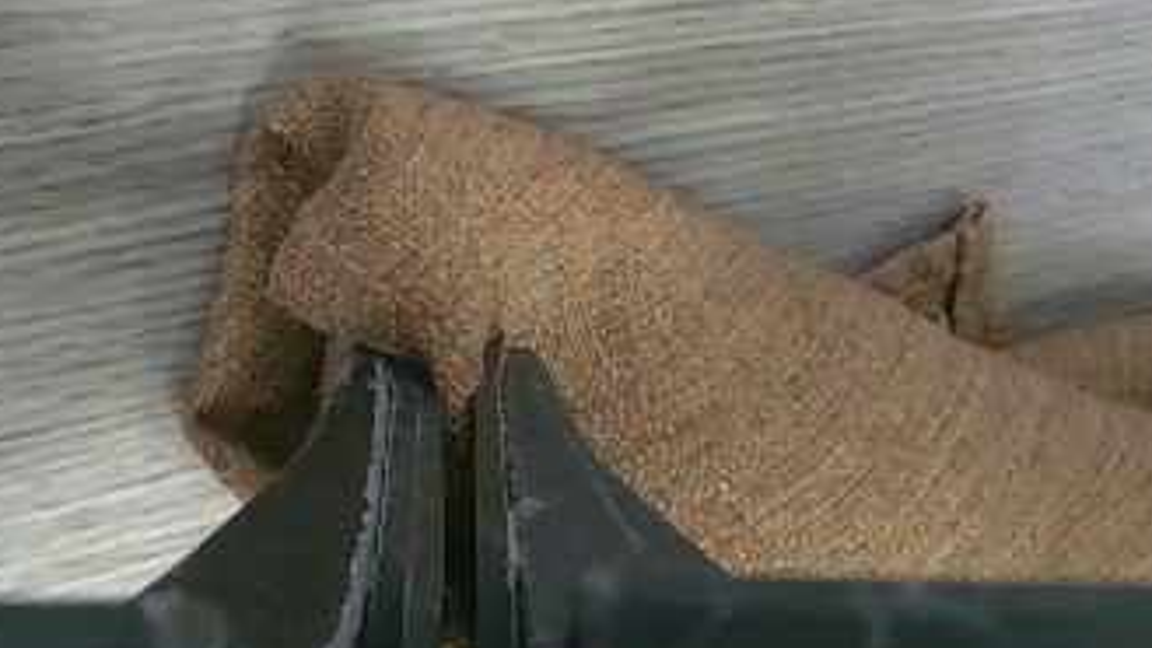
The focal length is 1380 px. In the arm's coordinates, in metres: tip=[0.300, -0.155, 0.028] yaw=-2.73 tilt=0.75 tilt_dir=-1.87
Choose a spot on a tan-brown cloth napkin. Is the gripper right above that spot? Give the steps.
Tan-brown cloth napkin: at (817, 418)
Going straight down, the gripper lands at: (375, 307)
Gap right in the image: about 0.038 m
Gap up in the image: about -0.010 m
Image right, in the arm's axes = (cos(yaw), sin(yaw)) = (cos(-2.73), sin(-2.73)) = (-0.916, -0.400)
Image up, in the arm's axes = (-sin(yaw), cos(yaw)) = (0.400, -0.916)
Move = gap right * image right + gap up * image up = 0.038 * (-0.916, -0.400) + (-0.010) * (0.400, -0.916) = (-0.039, -0.006) m
Target = tip + move = (0.300, -0.155) + (-0.039, -0.006) = (0.261, -0.161) m
Distance to move = sqrt((-0.039)^2 + (-0.006)^2) = 0.039 m
Lined up (within 0.02 m)? 0.039 >= 0.02, so no
